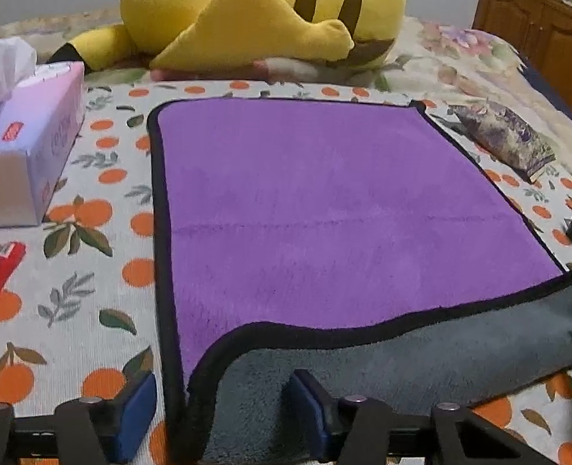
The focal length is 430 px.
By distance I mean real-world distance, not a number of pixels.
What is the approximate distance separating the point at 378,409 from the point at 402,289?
0.15 meters

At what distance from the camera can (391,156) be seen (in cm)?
35.9

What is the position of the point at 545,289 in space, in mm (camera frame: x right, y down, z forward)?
(176, 32, 246)

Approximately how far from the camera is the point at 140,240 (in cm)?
23.5

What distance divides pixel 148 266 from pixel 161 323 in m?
0.04

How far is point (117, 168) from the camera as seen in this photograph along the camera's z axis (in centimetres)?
29.0

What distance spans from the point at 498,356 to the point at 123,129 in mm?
321

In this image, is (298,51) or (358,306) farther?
(298,51)

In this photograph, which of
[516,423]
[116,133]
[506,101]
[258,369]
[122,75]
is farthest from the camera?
[506,101]

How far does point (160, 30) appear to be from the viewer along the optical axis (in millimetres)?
465

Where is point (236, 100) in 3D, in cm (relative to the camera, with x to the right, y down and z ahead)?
(-4.5, -12.7, 39.5)

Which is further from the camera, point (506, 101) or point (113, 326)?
point (506, 101)

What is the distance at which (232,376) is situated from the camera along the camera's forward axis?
0.14m

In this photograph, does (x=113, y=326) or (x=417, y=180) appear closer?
(x=113, y=326)

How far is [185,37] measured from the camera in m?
0.43

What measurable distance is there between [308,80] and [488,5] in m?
1.60

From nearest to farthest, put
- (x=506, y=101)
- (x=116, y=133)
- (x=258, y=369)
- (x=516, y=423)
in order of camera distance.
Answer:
(x=258, y=369), (x=516, y=423), (x=116, y=133), (x=506, y=101)

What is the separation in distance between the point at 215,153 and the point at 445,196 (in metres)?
0.18

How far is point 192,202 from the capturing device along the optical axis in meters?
0.26

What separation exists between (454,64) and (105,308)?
0.80 metres

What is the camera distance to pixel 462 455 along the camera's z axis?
71mm

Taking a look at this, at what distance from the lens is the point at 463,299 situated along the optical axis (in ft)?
0.79

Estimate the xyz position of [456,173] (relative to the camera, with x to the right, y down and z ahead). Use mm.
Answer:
(155, -56, 361)
